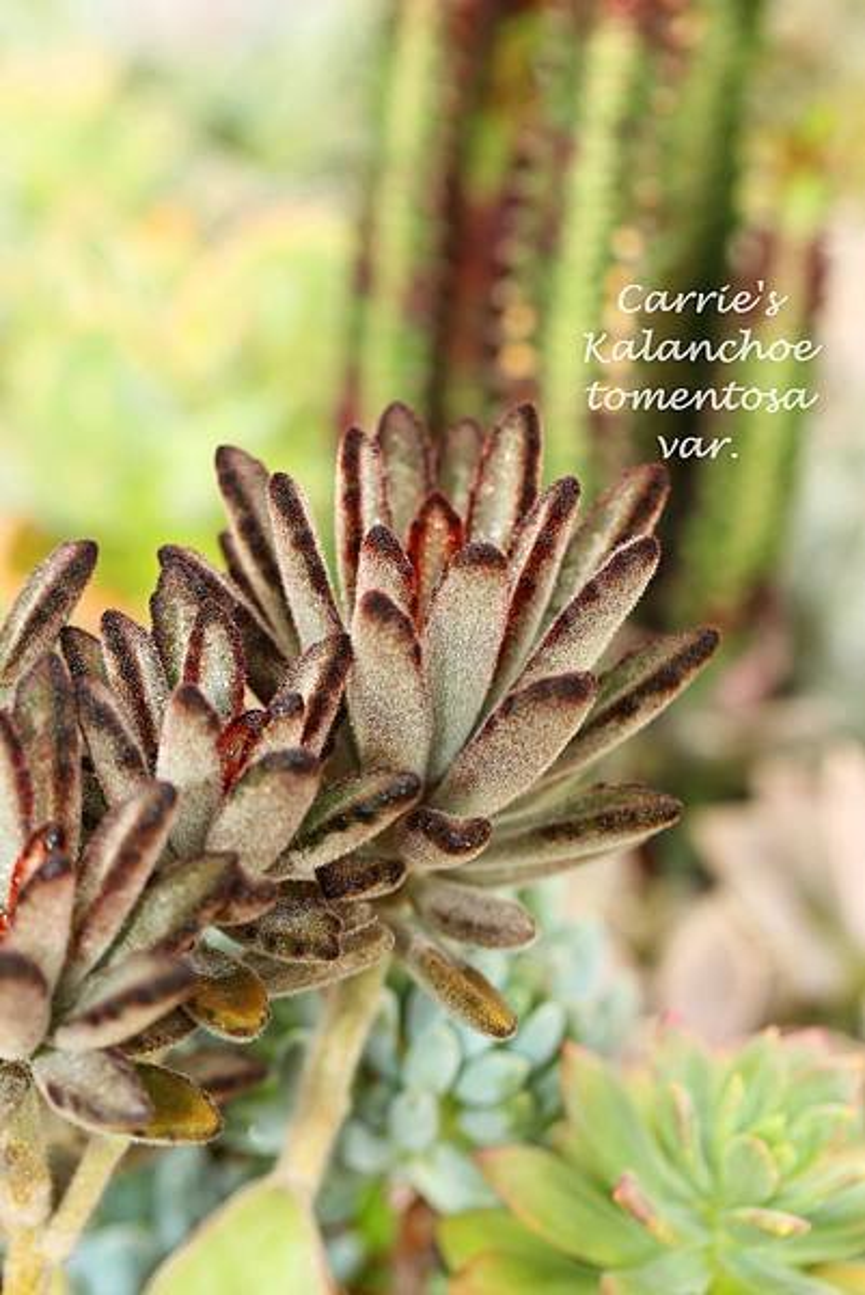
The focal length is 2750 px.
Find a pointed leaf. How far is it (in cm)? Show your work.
Location: (464, 644)
Endpoints: (434, 780), (482, 544)
Size in pixels = √((482 - 434)² + (780 - 544)²) = 241 px
Physical size ≈ 4.2 cm
Depth = focal length × physical size / size in pixels = 2750 × 4.2 / 241 = 47.9 cm
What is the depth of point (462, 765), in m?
0.482
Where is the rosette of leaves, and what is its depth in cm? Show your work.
Location: (443, 691)
Endpoints: (421, 980), (464, 424)
Size in pixels = √((464 - 421)² + (980 - 424)²) = 558 px
Physical size ≈ 9.9 cm
Depth = focal length × physical size / size in pixels = 2750 × 9.9 / 558 = 48.8 cm
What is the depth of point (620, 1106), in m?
0.559
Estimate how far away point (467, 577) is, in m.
0.471
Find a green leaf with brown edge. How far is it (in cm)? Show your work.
Location: (249, 1250)
Endpoints: (145, 1287), (316, 1233)
Size in pixels = √((316 - 145)² + (1287 - 1233)²) = 179 px
Physical size ≈ 3.4 cm
Depth = focal length × physical size / size in pixels = 2750 × 3.4 / 179 = 52.2 cm
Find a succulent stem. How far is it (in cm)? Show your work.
Location: (328, 1080)
Endpoints: (294, 1190), (382, 959)
Size in pixels = √((382 - 294)² + (1190 - 959)²) = 247 px
Physical size ≈ 4.8 cm
Depth = focal length × physical size / size in pixels = 2750 × 4.8 / 247 = 53.4 cm
